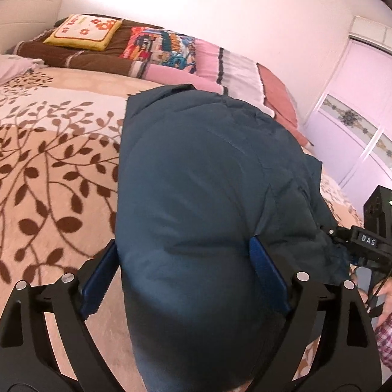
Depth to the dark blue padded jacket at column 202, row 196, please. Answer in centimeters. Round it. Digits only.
11
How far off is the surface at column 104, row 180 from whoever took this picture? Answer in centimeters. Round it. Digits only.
21
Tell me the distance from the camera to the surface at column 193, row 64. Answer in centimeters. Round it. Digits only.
77
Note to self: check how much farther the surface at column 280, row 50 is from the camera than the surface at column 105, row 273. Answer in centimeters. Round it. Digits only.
101
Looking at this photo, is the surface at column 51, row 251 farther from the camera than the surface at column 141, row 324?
Yes.
